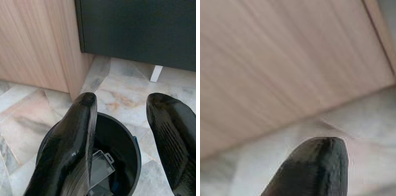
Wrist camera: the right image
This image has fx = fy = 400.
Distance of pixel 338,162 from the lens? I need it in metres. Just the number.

0.088

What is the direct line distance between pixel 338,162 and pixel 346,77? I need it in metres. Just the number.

0.578

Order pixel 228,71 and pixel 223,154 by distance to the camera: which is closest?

pixel 228,71

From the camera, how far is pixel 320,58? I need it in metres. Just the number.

0.604

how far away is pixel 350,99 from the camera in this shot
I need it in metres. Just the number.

0.723

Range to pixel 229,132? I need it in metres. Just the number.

0.750

